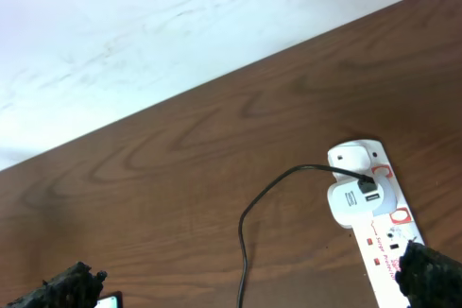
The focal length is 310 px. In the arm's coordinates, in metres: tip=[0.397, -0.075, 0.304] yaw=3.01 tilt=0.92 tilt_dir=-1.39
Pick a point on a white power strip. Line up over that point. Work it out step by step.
White power strip: pixel (373, 213)
Spot straight below the gripper: (337, 302)
Offset right in the image ≈ 0.053 m
Offset up in the image ≈ 0.086 m
Image right, in the arm's axes = (cos(yaw), sin(yaw)) = (cos(3.01), sin(3.01)) = (-0.991, 0.131)
Image up, in the arm's axes = (-sin(yaw), cos(yaw)) = (-0.131, -0.991)
Move = offset right × image right + offset up × image up = 0.053 × (-0.991, 0.131) + 0.086 × (-0.131, -0.991) = (-0.064, -0.078) m
Target = tip + move = (0.397, -0.075) + (-0.064, -0.078) = (0.333, -0.153) m
Distance to move = √((-0.064)² + (-0.078)²) = 0.101 m
Lined up already (within 0.02 m)? 0.101 ≥ 0.02, so no
